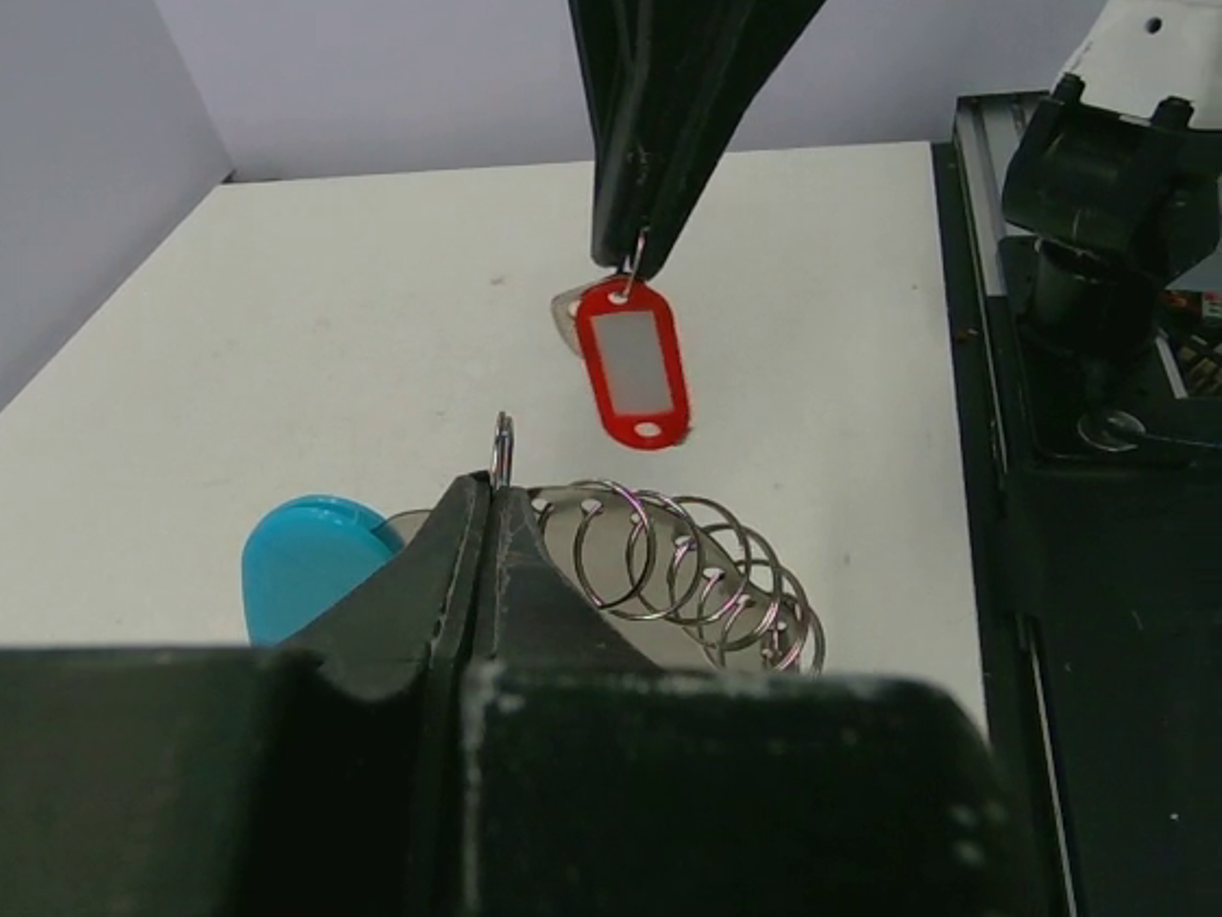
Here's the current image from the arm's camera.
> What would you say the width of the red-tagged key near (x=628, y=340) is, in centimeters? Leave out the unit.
2.0
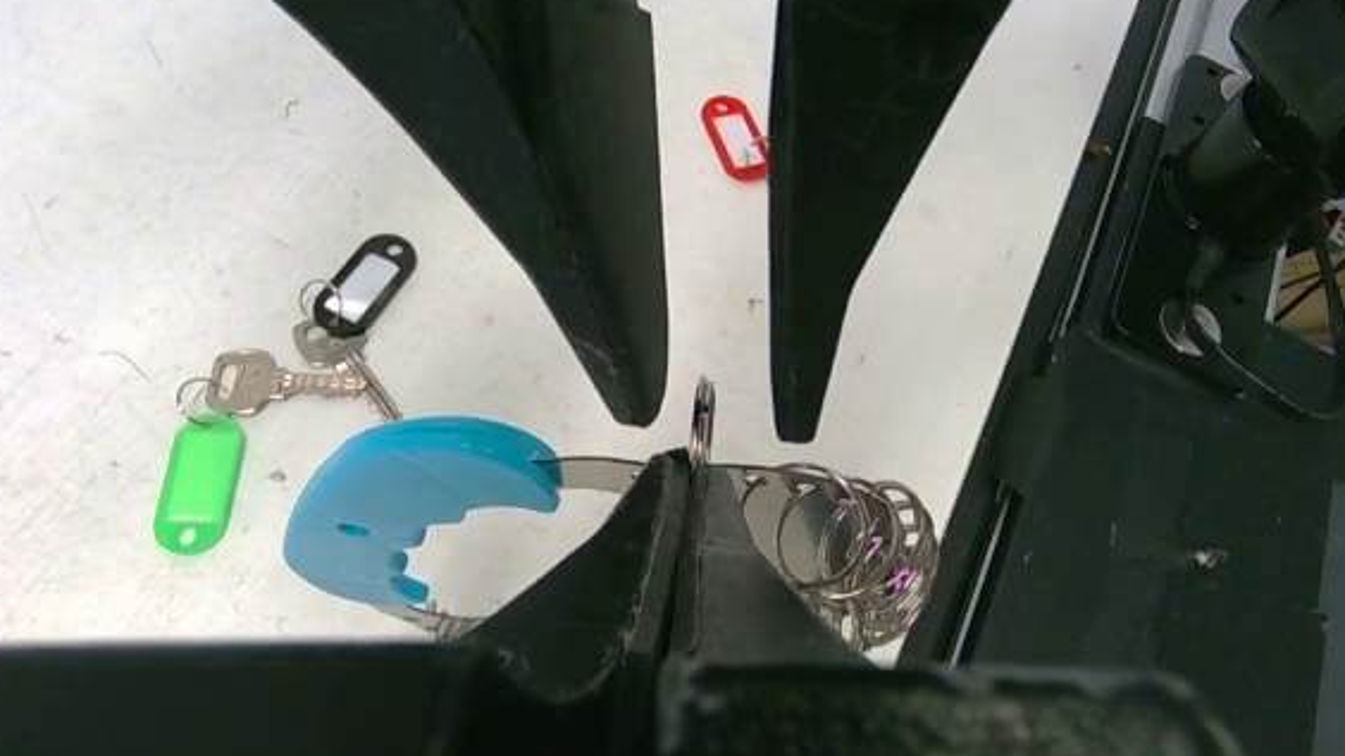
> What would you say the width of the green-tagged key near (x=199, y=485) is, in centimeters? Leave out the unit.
2.3
